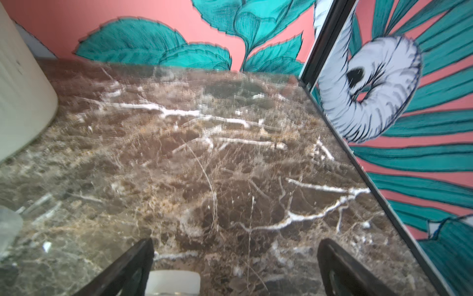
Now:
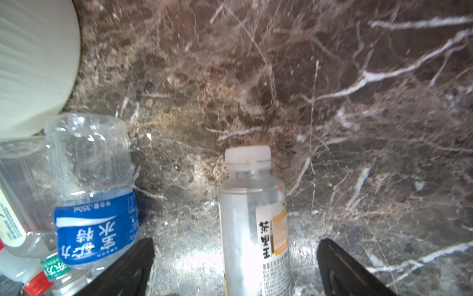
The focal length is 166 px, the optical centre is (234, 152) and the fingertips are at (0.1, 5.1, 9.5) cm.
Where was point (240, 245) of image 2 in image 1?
out of view
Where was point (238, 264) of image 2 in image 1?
out of view
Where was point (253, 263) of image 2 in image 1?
out of view
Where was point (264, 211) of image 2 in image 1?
out of view
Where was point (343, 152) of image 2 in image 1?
[282, 293]
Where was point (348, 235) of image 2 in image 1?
out of view
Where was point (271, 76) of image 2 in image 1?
[215, 201]
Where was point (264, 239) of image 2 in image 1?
out of view
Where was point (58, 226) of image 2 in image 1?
out of view
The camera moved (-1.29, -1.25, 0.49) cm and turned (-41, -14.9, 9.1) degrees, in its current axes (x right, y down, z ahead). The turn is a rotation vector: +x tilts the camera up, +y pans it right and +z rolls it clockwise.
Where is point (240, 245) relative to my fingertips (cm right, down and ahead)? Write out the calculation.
In image 1: out of view, so can't triangulate
Depth by eye ≈ 12.7 cm
Right of the camera ≈ 0.4 cm
Down from the camera ≈ 6.6 cm
Offset = (right, down, depth) - fingertips = (0.4, 6.6, 12.7) - (0.1, 5.1, 9.5) = (0.3, 1.5, 3.2) cm
Between the fingers? no
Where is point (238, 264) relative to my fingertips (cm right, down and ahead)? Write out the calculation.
In image 1: out of view, so can't triangulate
Depth by eye ≈ 12.8 cm
Right of the camera ≈ 0.3 cm
Down from the camera ≈ 8.1 cm
Offset = (right, down, depth) - fingertips = (0.3, 8.1, 12.8) - (0.1, 5.1, 9.5) = (0.2, 3.0, 3.3) cm
Between the fingers? no
